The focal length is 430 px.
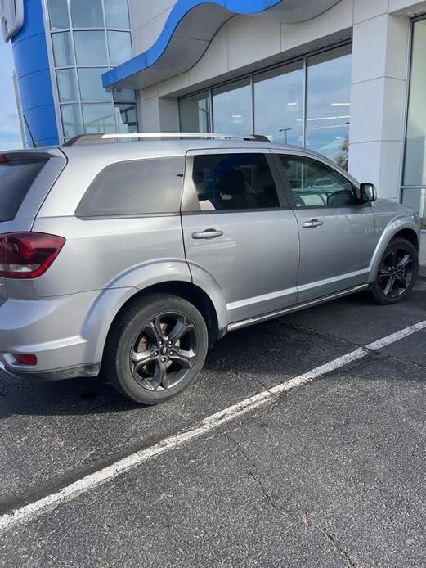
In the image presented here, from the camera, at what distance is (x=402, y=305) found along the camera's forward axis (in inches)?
202

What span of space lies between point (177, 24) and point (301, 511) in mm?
10173

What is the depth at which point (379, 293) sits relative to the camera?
5016mm

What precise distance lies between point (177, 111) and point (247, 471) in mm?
12826

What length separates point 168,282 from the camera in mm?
3105

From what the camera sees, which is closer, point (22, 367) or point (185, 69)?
point (22, 367)

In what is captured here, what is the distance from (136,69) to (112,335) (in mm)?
10557

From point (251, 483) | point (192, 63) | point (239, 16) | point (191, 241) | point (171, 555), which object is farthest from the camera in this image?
point (192, 63)

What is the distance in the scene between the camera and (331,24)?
304 inches

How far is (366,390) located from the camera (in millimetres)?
3193

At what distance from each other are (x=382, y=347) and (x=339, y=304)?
1.33 metres

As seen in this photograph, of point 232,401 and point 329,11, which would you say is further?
point 329,11

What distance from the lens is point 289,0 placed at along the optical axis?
730 centimetres

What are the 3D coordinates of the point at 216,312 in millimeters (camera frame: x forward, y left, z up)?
(3363, -26, -221)

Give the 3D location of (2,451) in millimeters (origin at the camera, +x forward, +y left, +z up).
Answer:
(2678, 1313, -1041)

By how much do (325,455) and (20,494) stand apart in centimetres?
170

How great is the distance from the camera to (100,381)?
3551 millimetres

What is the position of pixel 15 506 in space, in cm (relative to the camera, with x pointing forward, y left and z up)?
(222, 102, -115)

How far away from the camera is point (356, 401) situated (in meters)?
3.06

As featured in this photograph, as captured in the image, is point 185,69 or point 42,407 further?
point 185,69

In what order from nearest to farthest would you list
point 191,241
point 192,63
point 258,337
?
point 191,241 → point 258,337 → point 192,63

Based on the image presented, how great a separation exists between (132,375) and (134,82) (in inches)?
470

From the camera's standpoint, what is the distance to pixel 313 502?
2.17m
